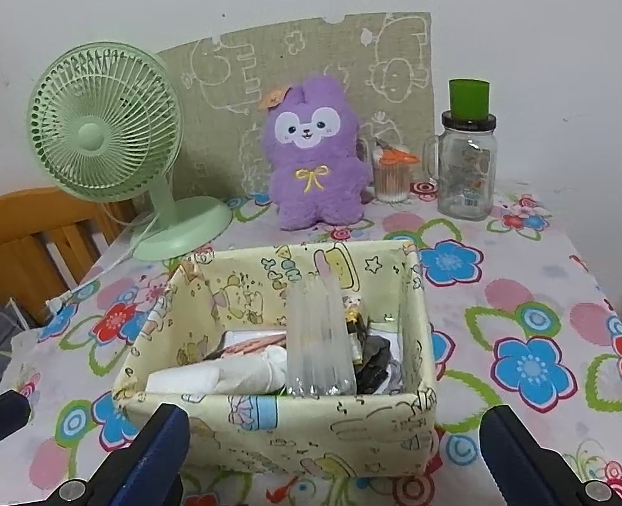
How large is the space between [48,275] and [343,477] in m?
0.89

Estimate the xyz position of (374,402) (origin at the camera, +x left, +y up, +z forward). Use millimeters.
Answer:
(-31, -74, 181)

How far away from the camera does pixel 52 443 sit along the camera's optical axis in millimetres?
288

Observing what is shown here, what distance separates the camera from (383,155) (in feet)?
1.71

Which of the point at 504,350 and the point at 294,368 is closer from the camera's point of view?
the point at 294,368

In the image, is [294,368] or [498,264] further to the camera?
[498,264]

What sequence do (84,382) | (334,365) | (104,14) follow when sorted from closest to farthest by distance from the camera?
1. (334,365)
2. (84,382)
3. (104,14)

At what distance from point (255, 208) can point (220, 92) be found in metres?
0.20

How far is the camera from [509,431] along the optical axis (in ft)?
0.28

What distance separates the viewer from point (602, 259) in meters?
0.64

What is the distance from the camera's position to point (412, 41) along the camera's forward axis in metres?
0.51

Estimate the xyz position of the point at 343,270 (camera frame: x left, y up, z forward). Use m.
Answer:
(-0.026, -0.014, 0.315)

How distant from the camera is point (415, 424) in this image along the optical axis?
18.6 cm

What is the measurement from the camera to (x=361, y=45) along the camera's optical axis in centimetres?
52.0

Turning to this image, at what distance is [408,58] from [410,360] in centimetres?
47.3

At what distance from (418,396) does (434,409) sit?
0.01 m

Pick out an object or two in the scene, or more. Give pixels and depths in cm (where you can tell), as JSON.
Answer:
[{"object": "purple plush bunny", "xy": [316, 155], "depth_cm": 50.6}, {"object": "white rolled cloth", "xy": [211, 375], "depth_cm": 20.7}, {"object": "pale yellow cartoon-print fabric box", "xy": [312, 438], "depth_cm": 20.2}, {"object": "clear plastic sleeve", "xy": [318, 338]}, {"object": "green desk fan", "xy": [111, 142], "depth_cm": 40.4}, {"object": "small cup", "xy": [392, 174], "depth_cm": 54.5}]

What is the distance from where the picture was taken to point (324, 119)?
1.687 ft
